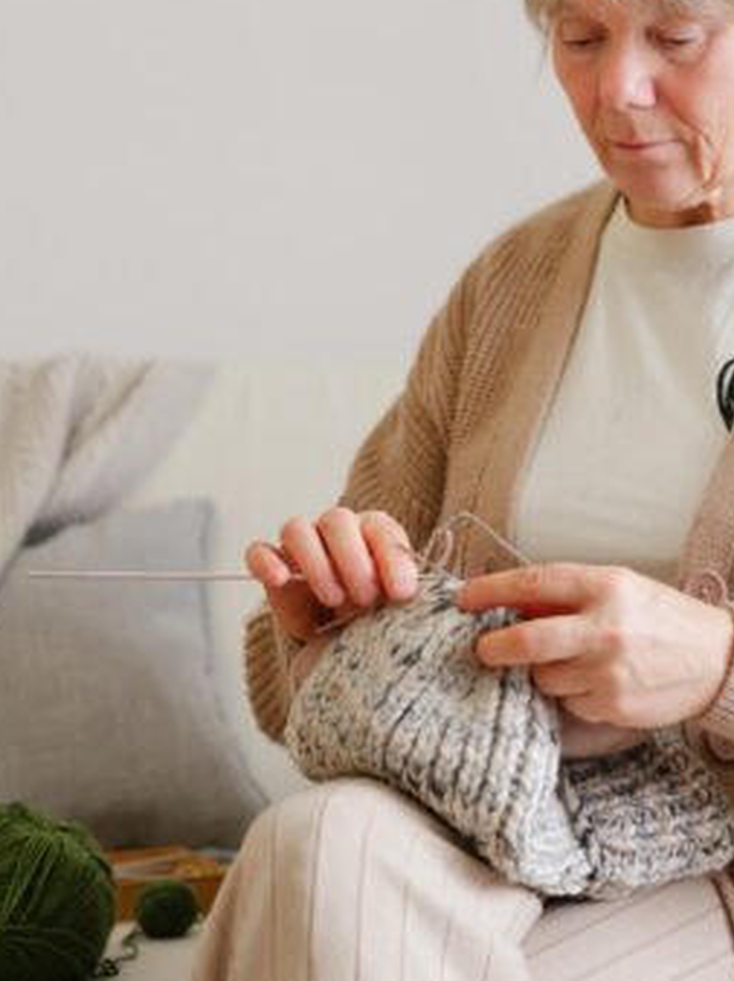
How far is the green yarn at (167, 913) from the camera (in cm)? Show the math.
Edge pixels: (134, 909), (200, 909)
True size ~ 4.8 cm
Size in the image = 200 - 134 = 66 px
Focal length ~ 2520 px
Distance = focal length * true size / size in the image = 2520 * 4.8 / 66 = 183.3 cm
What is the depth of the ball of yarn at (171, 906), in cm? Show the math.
Edge pixels: (134, 909), (200, 909)
True size ~ 4.8 cm
Size in the image = 200 - 134 = 66 px
Distance = focal length * true size / size in the image = 2520 * 4.8 / 66 = 183.3 cm
